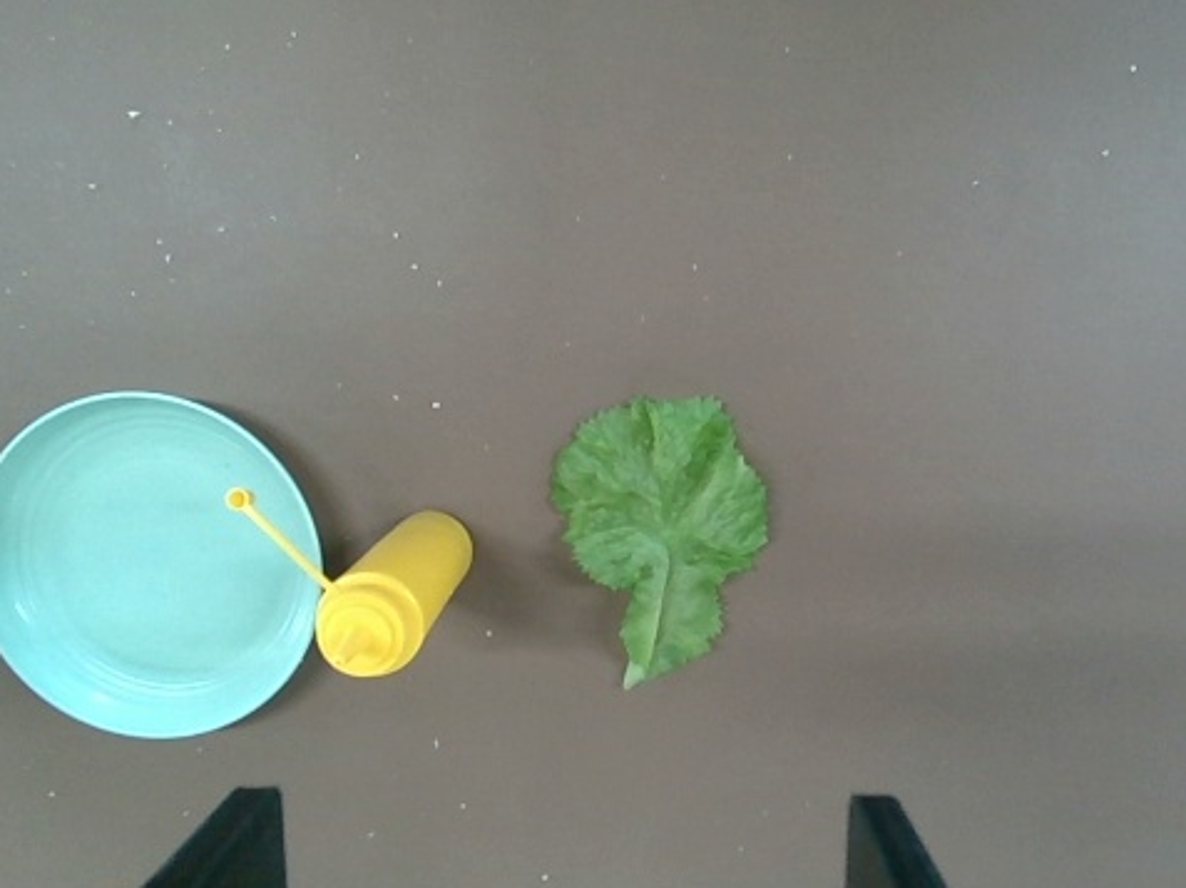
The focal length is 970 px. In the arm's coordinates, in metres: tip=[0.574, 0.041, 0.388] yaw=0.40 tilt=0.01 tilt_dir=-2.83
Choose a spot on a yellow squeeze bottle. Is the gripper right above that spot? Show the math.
Yellow squeeze bottle: at (379, 610)
Where the gripper would land: (620, 495)
Gap right in the picture ≈ -0.100 m
Gap up in the picture ≈ -0.027 m
Picture right, in the arm's axes = (cos(yaw), sin(yaw)) = (cos(0.40), sin(0.40)) = (0.921, 0.389)
Picture up, in the arm's axes = (-sin(yaw), cos(yaw)) = (-0.389, 0.921)
Move = gap right * picture right + gap up * picture up = -0.100 * (0.921, 0.389) + (-0.027) * (-0.389, 0.921) = (-0.082, -0.064) m
New position = tip + move = (0.574, 0.041) + (-0.082, -0.064) = (0.492, -0.023) m
Distance to move = sqrt((-0.082)^2 + (-0.064)^2) = 0.104 m
Lined up (within 0.02 m)? 0.104 >= 0.02, so no
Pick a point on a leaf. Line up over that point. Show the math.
Leaf: at (662, 501)
Where the gripper would land: (620, 495)
Gap right in the picture ≈ 0.024 m
Gap up in the picture ≈ -0.003 m
Picture right, in the arm's axes = (cos(yaw), sin(yaw)) = (cos(0.40), sin(0.40)) = (0.921, 0.389)
Picture up, in the arm's axes = (-sin(yaw), cos(yaw)) = (-0.389, 0.921)
Move = gap right * picture right + gap up * picture up = 0.024 * (0.921, 0.389) + (-0.003) * (-0.389, 0.921) = (0.023, 0.007) m
New position = tip + move = (0.574, 0.041) + (0.023, 0.007) = (0.597, 0.048) m
Distance to move = sqrt(0.023^2 + 0.007^2) = 0.024 m
Lined up to begin with (within 0.02 m)? 0.024 >= 0.02, so no
